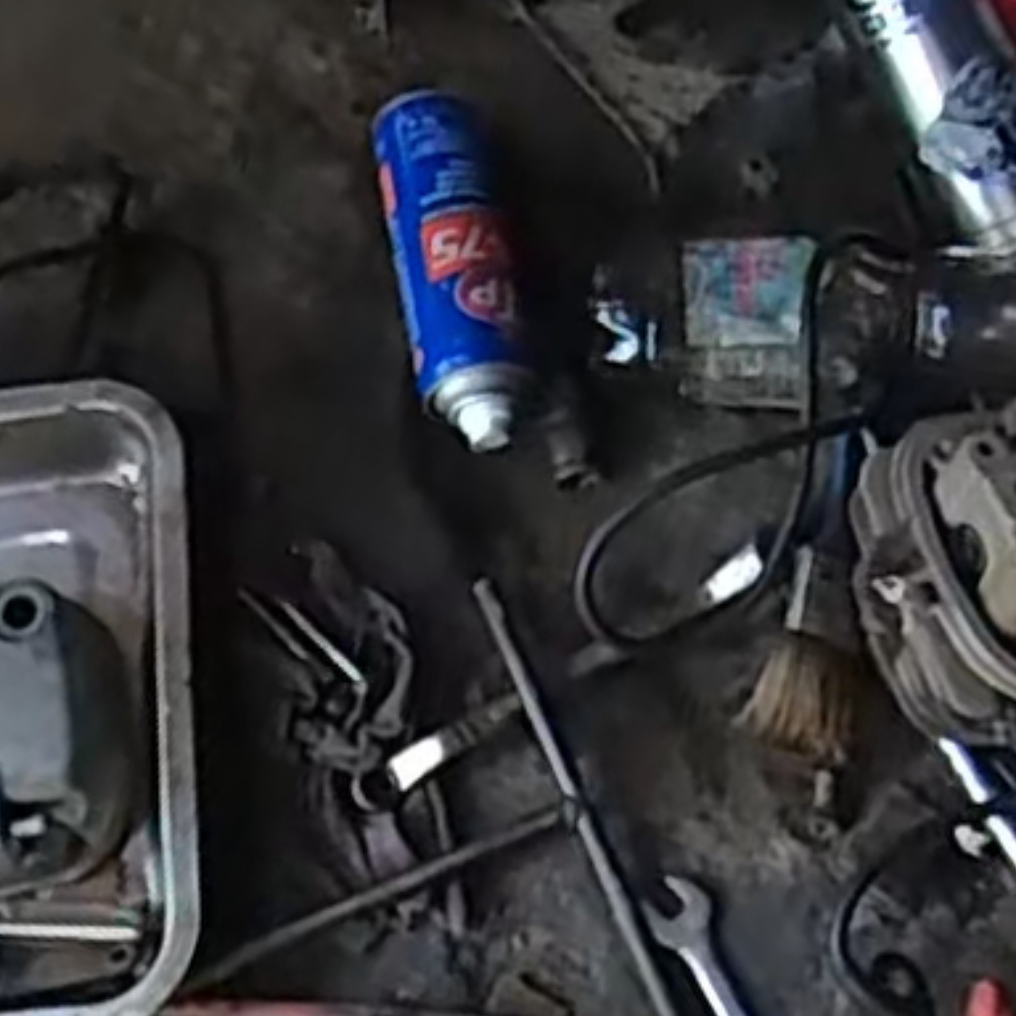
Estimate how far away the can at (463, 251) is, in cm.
75.1
